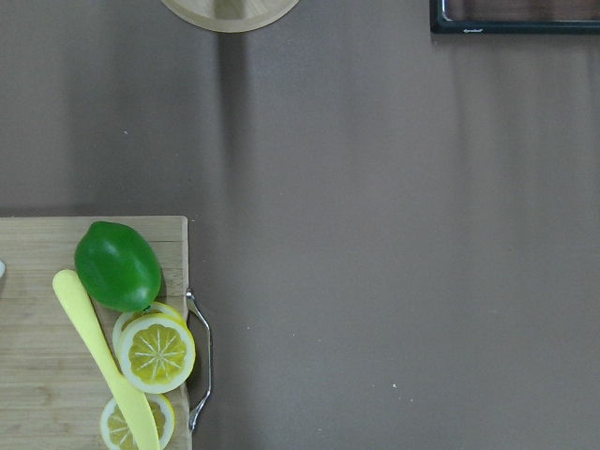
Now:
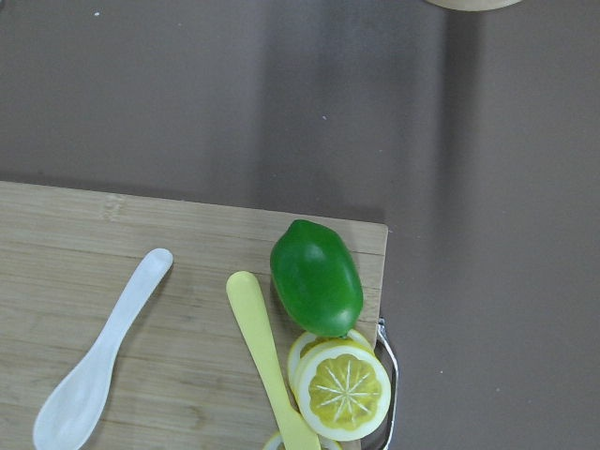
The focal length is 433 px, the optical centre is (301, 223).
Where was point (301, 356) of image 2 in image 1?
[121, 332]
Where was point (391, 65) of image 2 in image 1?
[175, 83]
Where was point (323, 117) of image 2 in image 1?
[124, 132]
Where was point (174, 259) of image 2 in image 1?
[6, 267]
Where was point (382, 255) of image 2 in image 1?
[181, 241]
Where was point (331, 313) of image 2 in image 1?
[128, 294]
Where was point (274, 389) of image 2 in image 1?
[104, 361]
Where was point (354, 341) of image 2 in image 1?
[163, 313]
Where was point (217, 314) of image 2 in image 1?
[50, 308]
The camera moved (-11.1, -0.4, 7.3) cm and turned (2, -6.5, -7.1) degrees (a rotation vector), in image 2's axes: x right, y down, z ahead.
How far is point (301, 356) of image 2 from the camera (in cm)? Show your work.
Same point in image 1: (121, 332)
Lens distortion: small
Without the rotation = (121, 332) rotated by (-2, 6.5, 7.1) degrees = (163, 324)
Parallax in x = 163 − 301 = -138 px
Pixels from centre = 163 − 301 = -138 px
Depth = (focal length × move right − pixels from centre × move ahead) / parallax = (433 × (-11.1) − (-138) × 7.3) / (-138) = (-4806.3 − (-1007.4)) / (-138) = -3798.9 / (-138) = 27.5 cm
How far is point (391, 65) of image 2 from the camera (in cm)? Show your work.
Same point in image 1: (175, 83)
Lens distortion: small
Without the rotation = (175, 83) rotated by (-2, 6.5, 7.1) degrees = (244, 92)
Parallax in x = 244 − 391 = -147 px
Pixels from centre = 244 − 301 = -57 px
Depth = (focal length × move right − pixels from centre × move ahead) / parallax = (433 × (-11.1) − (-57) × 7.3) / (-147) = (-4806.3 − (-416.1)) / (-147) = -4390.2 / (-147) = 29.9 cm
